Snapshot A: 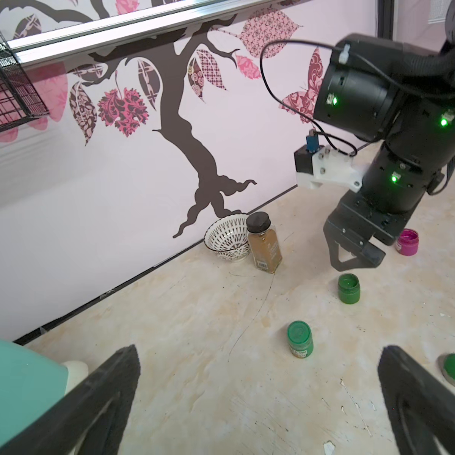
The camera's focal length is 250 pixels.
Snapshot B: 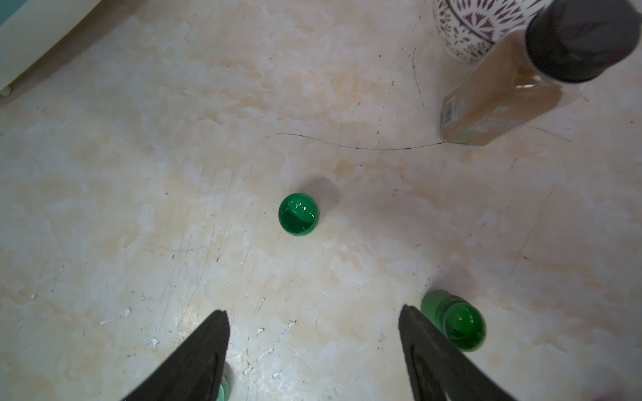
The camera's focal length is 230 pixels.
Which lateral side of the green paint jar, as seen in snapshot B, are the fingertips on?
left
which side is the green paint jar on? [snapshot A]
right
